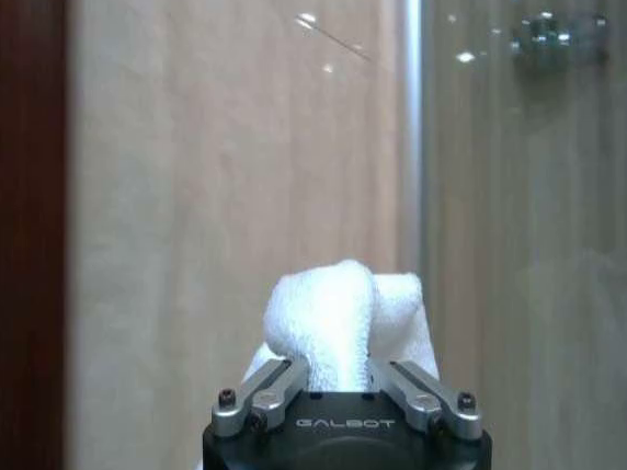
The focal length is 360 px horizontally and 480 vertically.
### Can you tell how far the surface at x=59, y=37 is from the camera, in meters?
0.266 m

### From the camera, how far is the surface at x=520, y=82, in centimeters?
52.3 cm

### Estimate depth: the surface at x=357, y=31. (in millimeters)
558 mm

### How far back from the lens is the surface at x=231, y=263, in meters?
0.395 m

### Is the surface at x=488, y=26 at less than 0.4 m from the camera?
no

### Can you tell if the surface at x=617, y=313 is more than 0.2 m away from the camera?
yes

